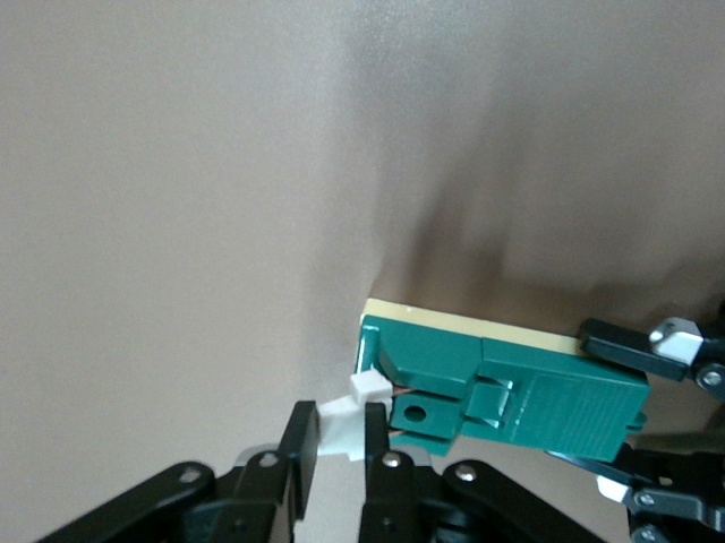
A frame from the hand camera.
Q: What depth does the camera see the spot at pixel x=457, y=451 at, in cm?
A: About 23.4 cm.
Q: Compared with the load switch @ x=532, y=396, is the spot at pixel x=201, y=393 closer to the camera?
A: Nope.
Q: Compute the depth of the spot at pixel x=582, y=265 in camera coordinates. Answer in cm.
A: It's roughly 18.4 cm from the lens.
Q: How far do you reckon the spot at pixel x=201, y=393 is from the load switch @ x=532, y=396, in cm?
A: That's roughly 17.7 cm.
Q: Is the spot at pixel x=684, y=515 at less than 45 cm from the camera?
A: Yep.
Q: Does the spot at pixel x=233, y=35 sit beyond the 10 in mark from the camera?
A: Nope.
